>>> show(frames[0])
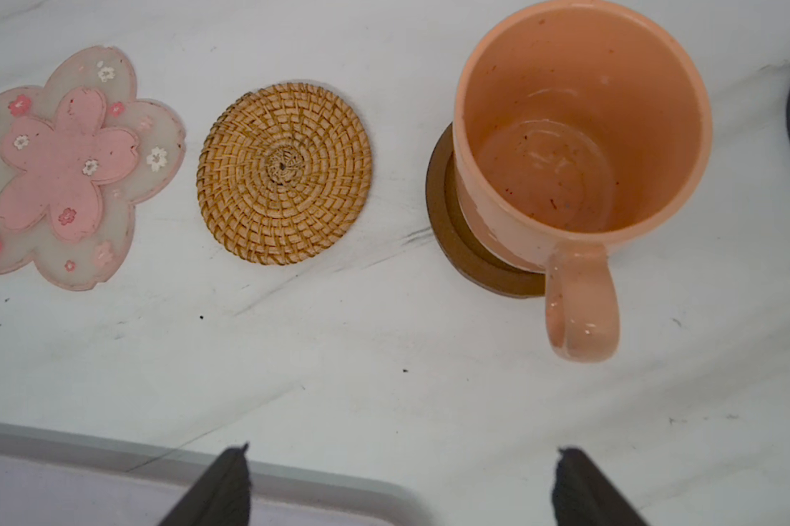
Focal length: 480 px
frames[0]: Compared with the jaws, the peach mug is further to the right in the image.
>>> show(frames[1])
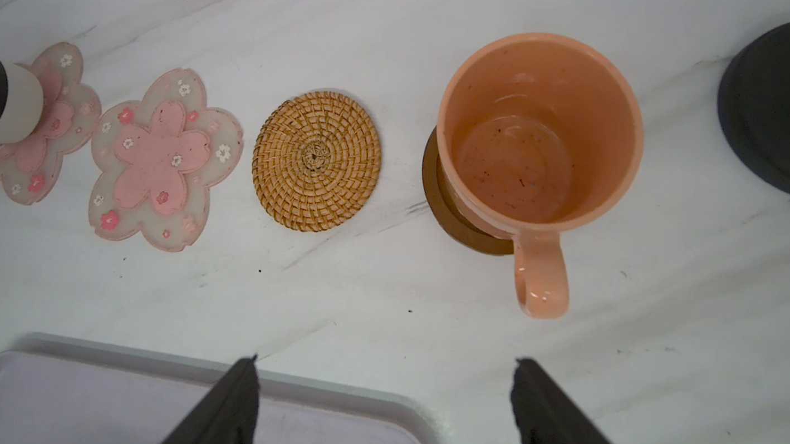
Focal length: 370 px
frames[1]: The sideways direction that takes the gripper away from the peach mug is left.
